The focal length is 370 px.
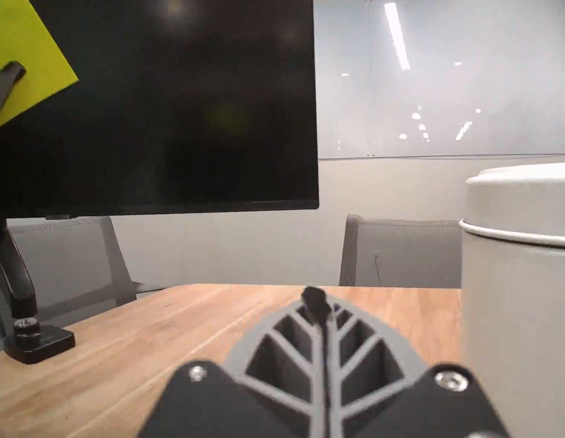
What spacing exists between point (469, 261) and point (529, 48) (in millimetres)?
2795

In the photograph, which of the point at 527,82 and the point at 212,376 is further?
the point at 527,82

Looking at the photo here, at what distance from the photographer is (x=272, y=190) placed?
1.721ft

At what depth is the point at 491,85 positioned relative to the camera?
2289 millimetres

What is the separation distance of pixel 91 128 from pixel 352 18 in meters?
2.684

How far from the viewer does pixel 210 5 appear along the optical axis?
48.5cm

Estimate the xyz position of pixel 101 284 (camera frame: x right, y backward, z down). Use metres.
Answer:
(-0.603, -1.209, 0.217)

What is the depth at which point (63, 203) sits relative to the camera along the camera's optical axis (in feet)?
1.808

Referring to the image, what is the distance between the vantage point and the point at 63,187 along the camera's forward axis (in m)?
0.546

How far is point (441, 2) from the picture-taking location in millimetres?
2373

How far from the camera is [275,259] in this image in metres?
3.080

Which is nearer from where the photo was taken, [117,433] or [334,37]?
[117,433]

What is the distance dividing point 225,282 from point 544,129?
279.0cm

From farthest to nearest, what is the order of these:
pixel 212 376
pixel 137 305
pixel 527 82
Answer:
pixel 527 82 > pixel 137 305 > pixel 212 376

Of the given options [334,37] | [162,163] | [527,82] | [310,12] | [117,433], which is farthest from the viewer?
[334,37]

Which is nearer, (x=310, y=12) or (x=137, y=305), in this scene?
(x=310, y=12)

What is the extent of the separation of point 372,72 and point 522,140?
1.187 m

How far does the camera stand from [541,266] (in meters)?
0.149

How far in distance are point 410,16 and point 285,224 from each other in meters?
1.886

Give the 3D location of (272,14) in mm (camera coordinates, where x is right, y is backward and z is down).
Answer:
(-18, -480, -283)

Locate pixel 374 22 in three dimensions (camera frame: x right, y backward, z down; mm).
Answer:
(680, -2580, -1503)

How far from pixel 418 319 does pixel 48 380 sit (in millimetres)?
627

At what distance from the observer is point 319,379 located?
80mm
